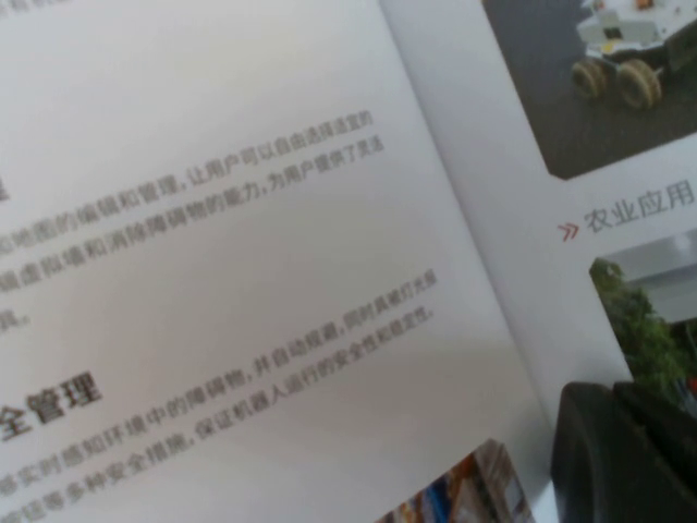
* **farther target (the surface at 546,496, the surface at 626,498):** The surface at 546,496.
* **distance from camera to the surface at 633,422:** 10 cm.
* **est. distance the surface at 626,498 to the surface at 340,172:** 6 cm.
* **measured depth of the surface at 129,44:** 10 cm.
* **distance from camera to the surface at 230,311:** 10 cm.
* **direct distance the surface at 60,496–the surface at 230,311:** 3 cm.
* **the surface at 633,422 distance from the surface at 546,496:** 3 cm.
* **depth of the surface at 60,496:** 9 cm.
